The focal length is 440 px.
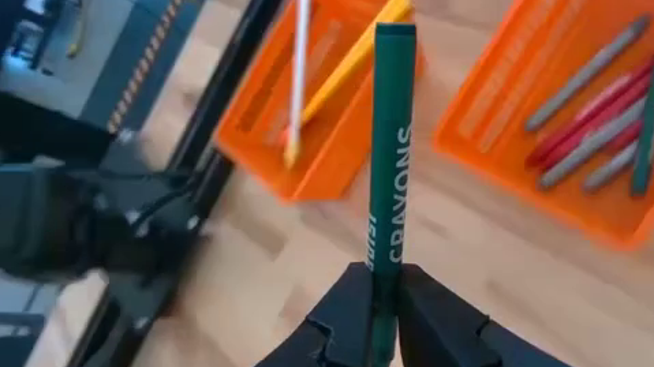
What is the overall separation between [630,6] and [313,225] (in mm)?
250

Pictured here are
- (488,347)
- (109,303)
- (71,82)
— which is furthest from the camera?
(71,82)

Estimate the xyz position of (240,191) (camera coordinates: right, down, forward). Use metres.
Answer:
(-0.079, 0.008, 0.412)

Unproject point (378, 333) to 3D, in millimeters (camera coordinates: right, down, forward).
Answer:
(12, 34, 98)

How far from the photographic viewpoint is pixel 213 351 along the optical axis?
0.382 metres

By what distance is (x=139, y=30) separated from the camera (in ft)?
8.409

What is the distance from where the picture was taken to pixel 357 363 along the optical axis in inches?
2.37

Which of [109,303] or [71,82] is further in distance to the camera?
[71,82]

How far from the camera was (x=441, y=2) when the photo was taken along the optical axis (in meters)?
0.332

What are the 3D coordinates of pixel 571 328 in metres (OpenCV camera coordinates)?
(0.130, 0.077, 0.226)

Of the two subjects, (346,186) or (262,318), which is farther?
(262,318)

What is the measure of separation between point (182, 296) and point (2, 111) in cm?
47.1

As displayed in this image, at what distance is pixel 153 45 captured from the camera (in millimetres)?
2422

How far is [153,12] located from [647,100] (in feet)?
8.863

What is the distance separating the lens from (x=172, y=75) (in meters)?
0.534

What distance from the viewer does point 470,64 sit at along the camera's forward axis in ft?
0.997

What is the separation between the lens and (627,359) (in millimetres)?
208

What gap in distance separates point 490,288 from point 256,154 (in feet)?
0.647

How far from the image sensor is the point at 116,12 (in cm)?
280.3

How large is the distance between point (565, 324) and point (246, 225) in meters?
0.264

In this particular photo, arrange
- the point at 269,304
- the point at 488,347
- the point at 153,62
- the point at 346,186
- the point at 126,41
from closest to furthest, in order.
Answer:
1. the point at 488,347
2. the point at 346,186
3. the point at 269,304
4. the point at 153,62
5. the point at 126,41

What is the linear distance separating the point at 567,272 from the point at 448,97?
0.455 ft
